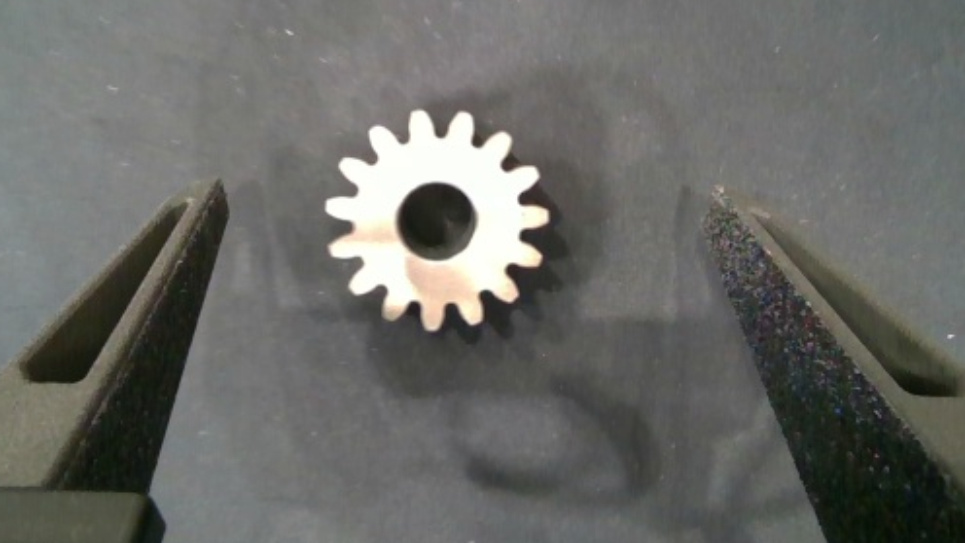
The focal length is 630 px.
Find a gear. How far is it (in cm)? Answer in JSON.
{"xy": [436, 213], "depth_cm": 14.1}
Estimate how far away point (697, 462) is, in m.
0.15
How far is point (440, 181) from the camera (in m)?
0.12
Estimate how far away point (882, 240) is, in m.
0.15
